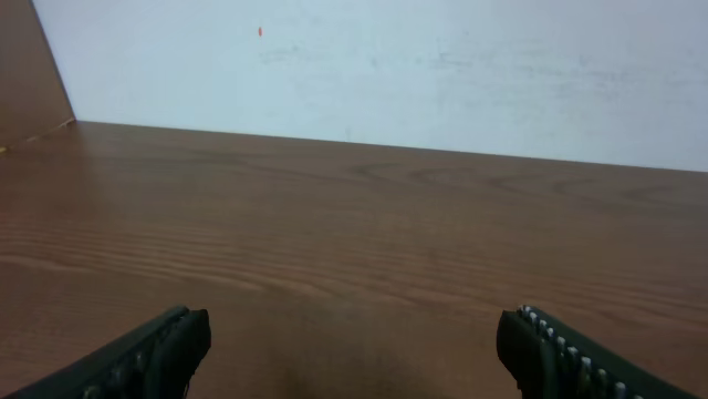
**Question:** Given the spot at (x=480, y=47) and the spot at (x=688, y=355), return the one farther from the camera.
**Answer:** the spot at (x=480, y=47)

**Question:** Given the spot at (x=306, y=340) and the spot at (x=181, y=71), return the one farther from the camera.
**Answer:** the spot at (x=181, y=71)

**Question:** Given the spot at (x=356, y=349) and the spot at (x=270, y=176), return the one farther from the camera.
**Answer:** the spot at (x=270, y=176)

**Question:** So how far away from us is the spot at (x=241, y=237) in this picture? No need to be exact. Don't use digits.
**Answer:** thirty-eight centimetres

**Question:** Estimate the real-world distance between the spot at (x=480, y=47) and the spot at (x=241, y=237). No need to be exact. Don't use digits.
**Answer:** forty-three centimetres

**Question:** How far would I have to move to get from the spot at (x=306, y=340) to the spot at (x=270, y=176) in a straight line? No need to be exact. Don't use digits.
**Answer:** twenty-eight centimetres

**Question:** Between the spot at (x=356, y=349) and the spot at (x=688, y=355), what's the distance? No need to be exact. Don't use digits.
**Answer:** twenty-seven centimetres

